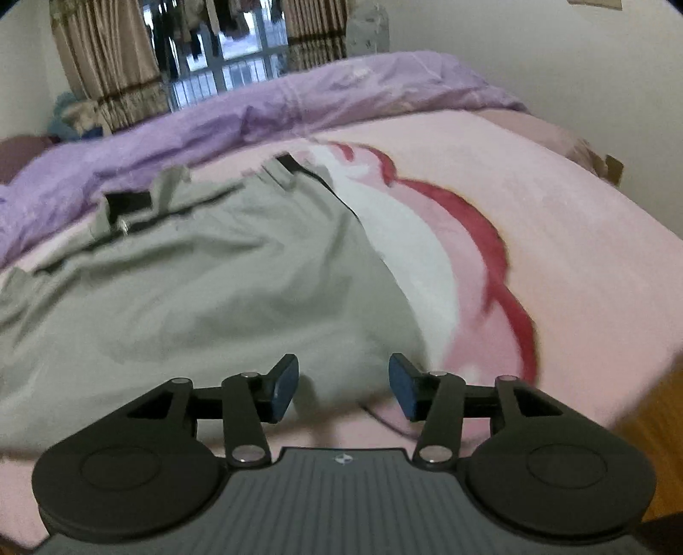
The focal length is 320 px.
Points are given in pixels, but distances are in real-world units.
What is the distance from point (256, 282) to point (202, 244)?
73 mm

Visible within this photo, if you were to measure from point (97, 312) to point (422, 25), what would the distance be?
2.20m

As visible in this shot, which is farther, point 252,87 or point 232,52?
point 232,52

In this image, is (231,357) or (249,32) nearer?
(231,357)

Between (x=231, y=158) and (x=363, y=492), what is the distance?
1.972 feet

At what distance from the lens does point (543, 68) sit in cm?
88.4

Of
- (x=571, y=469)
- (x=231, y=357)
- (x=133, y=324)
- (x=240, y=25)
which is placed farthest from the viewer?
(x=240, y=25)

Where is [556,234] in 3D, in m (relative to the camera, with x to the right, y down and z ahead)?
(0.199, -0.049, 0.249)

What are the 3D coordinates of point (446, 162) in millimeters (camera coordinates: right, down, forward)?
(136, -166, 389)

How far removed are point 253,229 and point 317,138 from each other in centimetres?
34.4

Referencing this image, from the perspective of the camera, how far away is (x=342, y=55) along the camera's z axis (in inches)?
83.00

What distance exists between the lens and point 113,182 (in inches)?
20.74

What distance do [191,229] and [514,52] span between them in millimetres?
1513

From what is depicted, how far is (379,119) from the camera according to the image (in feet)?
1.89

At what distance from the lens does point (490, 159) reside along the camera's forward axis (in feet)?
1.26

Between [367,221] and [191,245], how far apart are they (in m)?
0.16

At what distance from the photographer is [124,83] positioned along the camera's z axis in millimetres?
1606

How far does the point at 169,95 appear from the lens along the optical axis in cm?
192.6

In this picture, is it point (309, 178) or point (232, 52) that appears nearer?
point (309, 178)

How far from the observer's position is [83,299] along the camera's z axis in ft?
0.75

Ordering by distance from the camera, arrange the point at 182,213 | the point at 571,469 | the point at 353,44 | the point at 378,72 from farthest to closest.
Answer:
the point at 353,44
the point at 378,72
the point at 182,213
the point at 571,469

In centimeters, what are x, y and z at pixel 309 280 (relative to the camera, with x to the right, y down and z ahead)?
(-2.3, -0.4, 20.4)

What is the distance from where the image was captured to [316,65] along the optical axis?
2.10 m
